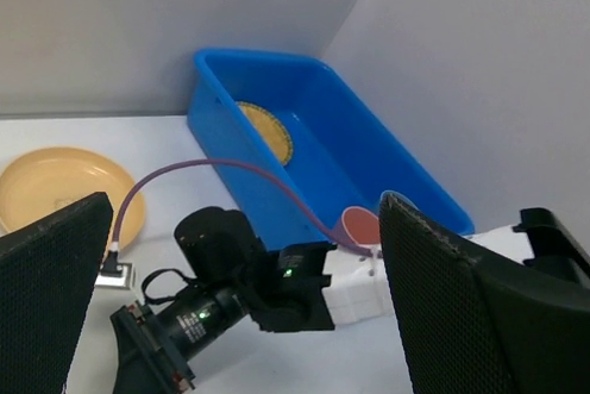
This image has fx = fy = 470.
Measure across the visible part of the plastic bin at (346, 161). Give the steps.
True size ≈ 56.1 cm
Edges: (197, 70), (472, 229)
Size in the image = √((472 - 197)² + (229 - 70)²) = 318 px
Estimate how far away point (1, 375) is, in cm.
8.7
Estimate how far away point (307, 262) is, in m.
0.460
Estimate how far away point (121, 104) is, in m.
0.863
